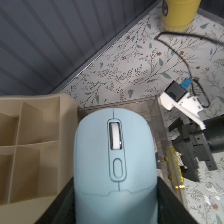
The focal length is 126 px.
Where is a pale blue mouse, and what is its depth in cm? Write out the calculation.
Pixel: (115, 155)
Opposite edges: (73, 165), (155, 165)
Size in the image = 155 - 73 = 82 px
Real size ~ 5.2 cm
Depth = focal length * real size / size in the image = 126 * 5.2 / 82 = 8.0 cm
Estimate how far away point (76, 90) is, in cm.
47.4
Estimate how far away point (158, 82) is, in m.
0.42
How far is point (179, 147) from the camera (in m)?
0.20
